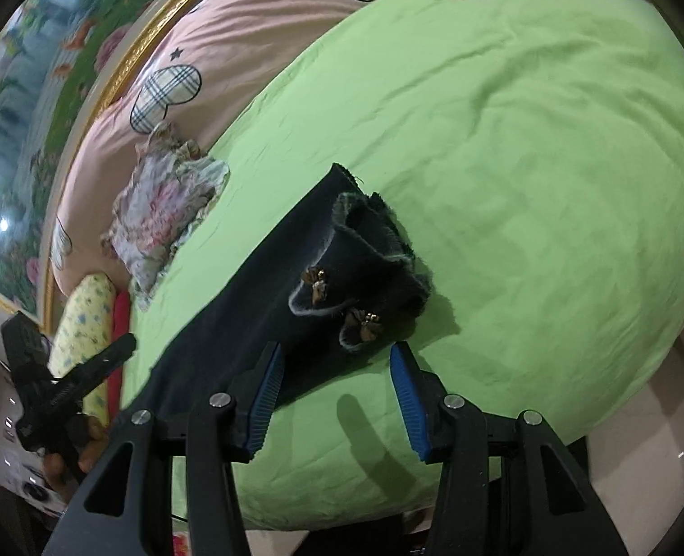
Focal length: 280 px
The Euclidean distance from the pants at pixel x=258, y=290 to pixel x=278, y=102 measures 472 millimetres.
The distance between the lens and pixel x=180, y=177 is 503 millimetres.
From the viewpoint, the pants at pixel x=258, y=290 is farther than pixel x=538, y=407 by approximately 106 millimetres.
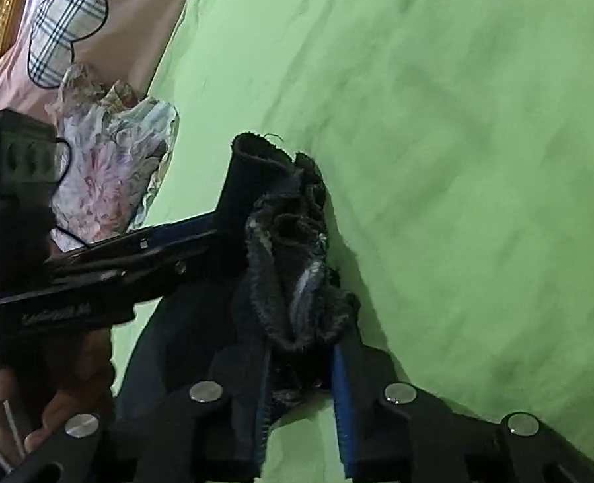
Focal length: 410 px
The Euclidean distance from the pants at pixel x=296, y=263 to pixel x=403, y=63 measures 78 millimetres.
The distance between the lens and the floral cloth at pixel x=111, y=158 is 599 millimetres.
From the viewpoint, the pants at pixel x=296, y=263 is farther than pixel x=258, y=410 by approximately 44 millimetres.
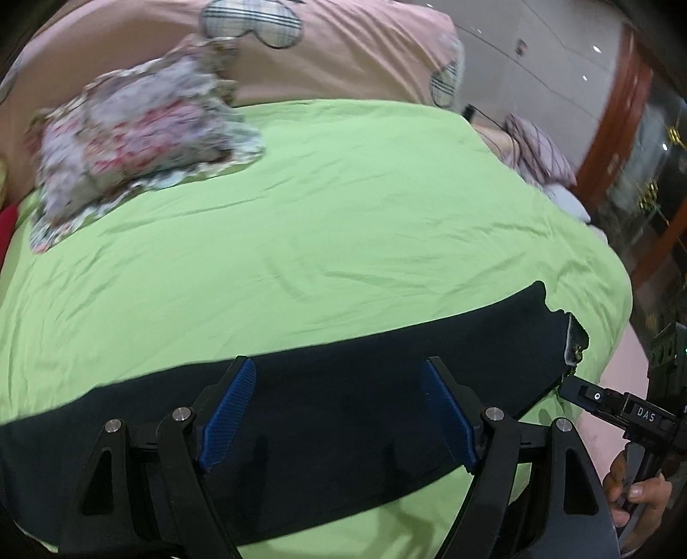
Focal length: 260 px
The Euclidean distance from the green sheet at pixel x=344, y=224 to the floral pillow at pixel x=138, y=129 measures 347 millimetres.
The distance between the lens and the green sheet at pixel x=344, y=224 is 303 millimetres.
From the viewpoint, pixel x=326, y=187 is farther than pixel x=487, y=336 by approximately 137 millimetres.
